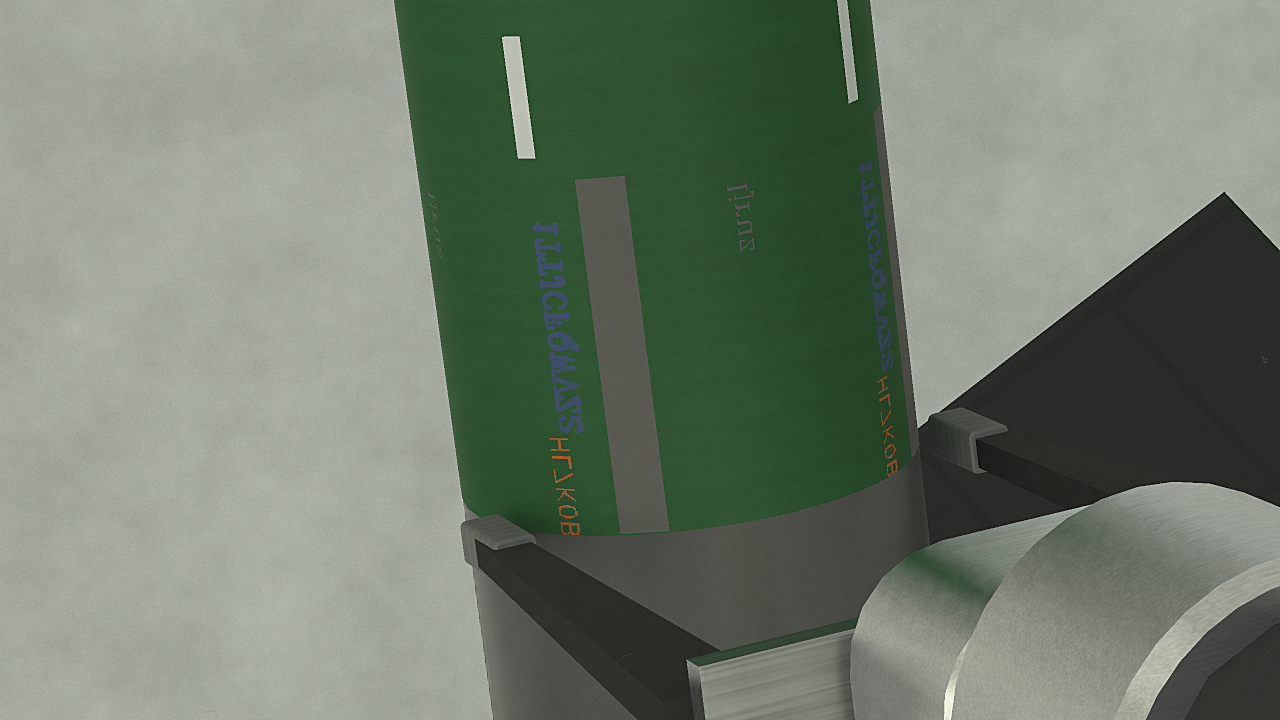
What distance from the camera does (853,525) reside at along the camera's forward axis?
2.707 ft

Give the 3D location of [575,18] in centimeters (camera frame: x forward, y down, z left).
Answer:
(79.2, -6.0, 1.1)

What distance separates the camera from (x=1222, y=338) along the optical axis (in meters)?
1.023

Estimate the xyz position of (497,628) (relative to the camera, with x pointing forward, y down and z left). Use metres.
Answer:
(0.844, 0.051, 0.027)

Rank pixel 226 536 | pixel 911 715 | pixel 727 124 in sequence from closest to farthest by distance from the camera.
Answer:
pixel 911 715 < pixel 727 124 < pixel 226 536

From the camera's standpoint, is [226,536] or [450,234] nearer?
[450,234]

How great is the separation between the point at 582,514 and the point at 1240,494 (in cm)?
17.2

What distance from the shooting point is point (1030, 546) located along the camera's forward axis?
0.704 metres

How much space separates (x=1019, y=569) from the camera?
67.2 centimetres

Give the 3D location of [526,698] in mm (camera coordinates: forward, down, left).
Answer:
(840, 64, 21)

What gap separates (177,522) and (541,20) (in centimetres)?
100.4

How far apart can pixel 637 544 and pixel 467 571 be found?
95.6cm

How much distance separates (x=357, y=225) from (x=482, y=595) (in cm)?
98.5

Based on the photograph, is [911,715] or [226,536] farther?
[226,536]

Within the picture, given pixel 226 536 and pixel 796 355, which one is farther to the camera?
pixel 226 536

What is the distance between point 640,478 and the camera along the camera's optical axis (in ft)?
2.664

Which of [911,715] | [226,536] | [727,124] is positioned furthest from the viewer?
[226,536]

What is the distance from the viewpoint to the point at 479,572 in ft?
2.781

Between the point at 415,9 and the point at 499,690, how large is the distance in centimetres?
13.3

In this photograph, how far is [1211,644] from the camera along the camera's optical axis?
63.2 cm

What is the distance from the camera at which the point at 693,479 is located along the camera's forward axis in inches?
31.94

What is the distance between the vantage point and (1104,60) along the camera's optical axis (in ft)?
6.077

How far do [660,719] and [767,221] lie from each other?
0.126 meters
